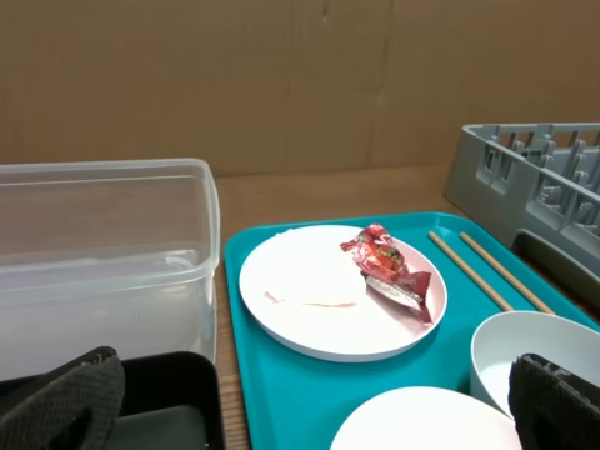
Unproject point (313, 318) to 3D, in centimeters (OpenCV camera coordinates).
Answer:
(1.2, 7.9, 34.5)

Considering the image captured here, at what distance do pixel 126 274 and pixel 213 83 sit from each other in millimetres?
293

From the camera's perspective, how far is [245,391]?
0.889 feet

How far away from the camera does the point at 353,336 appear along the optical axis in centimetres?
32.8

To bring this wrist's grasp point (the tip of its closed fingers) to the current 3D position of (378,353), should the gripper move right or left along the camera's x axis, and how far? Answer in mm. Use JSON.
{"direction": "right", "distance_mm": 54}

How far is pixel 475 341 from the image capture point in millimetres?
267

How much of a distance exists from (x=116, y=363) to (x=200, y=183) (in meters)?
0.283

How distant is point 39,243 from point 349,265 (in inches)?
11.68

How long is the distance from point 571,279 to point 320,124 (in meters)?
0.389

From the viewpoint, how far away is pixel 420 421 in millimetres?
230

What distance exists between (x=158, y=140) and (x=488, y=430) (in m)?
0.520

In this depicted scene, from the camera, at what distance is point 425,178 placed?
648mm

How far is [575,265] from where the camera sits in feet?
1.254

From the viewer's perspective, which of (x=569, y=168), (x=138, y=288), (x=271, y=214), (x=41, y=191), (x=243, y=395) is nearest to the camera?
(x=138, y=288)

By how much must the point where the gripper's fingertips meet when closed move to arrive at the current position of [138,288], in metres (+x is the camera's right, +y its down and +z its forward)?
(-0.093, 0.001, 0.133)

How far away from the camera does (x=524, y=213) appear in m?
0.447

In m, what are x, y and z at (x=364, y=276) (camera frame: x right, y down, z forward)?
(0.060, 0.048, 0.374)

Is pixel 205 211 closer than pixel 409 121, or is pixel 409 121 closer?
pixel 205 211

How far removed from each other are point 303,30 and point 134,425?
492 mm

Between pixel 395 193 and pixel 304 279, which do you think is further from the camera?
pixel 395 193

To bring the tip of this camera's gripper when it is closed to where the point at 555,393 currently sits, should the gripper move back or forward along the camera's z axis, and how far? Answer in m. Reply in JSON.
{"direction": "back", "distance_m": 0.019}

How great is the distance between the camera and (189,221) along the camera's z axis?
41.3 centimetres

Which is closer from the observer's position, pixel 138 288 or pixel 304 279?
pixel 138 288

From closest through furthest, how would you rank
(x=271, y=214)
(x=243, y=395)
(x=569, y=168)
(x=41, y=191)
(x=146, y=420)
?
(x=146, y=420) → (x=243, y=395) → (x=41, y=191) → (x=271, y=214) → (x=569, y=168)

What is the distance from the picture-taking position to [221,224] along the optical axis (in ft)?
1.615

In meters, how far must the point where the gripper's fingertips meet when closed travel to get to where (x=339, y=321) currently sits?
0.254

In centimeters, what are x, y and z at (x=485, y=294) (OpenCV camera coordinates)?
(18.1, 6.8, 38.7)
